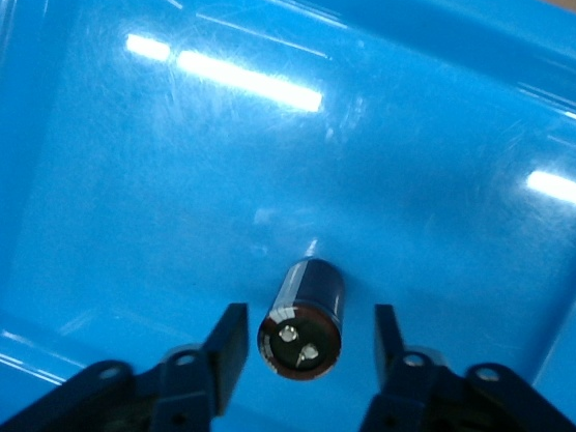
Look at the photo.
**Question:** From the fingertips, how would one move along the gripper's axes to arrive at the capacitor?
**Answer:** left by 0.1 centimeters, then up by 2.0 centimeters, then back by 2.6 centimeters

